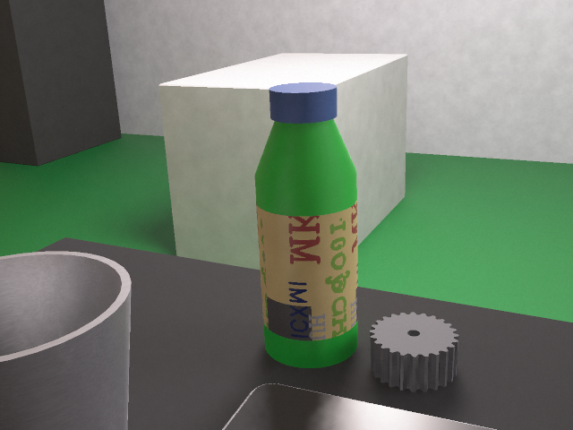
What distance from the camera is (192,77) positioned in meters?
1.951

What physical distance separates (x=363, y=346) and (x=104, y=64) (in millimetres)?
3443

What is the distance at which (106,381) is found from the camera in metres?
0.198

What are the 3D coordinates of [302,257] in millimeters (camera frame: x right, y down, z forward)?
(7, 19, 289)

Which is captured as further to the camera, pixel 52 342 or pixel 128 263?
pixel 128 263

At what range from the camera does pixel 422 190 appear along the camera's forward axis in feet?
8.403

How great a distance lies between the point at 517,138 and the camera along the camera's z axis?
2.889 m

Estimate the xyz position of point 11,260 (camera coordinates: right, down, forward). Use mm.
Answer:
(-101, 17, 237)

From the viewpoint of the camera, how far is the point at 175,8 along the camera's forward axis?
3392 mm

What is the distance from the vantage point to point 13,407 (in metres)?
0.178

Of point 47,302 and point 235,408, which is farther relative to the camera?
point 235,408

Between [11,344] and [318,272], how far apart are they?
0.423 feet

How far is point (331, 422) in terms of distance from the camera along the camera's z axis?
0.845 feet

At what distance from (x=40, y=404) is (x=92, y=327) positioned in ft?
0.082

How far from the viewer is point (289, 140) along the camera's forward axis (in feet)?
0.922

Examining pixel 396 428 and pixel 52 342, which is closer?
pixel 52 342

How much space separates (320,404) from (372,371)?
0.146 ft
